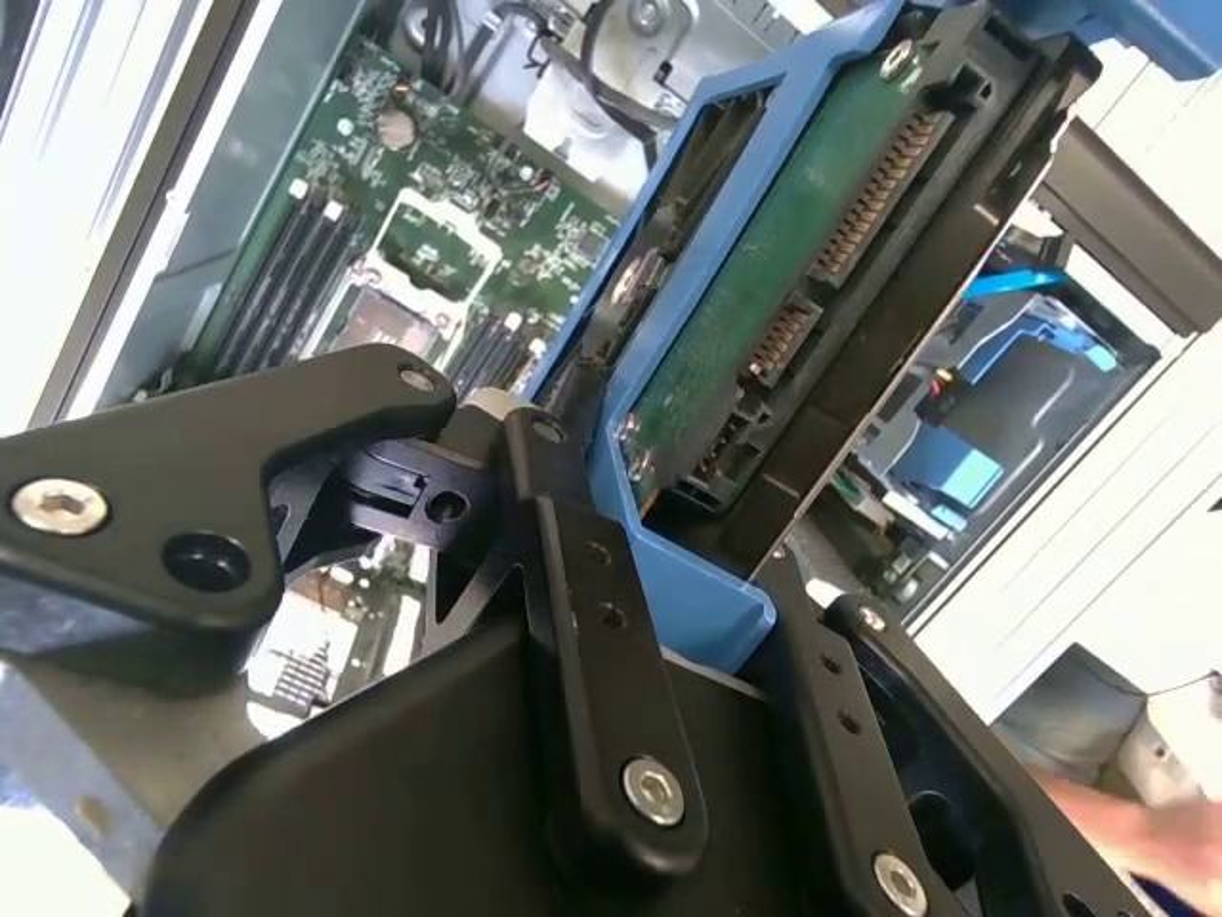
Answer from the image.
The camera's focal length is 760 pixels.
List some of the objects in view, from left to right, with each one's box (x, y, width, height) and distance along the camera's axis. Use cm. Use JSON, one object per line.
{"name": "green circuit board", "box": [193, 40, 424, 327], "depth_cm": 45.0}
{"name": "green circuit board", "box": [624, 57, 296, 447], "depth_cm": 12.1}

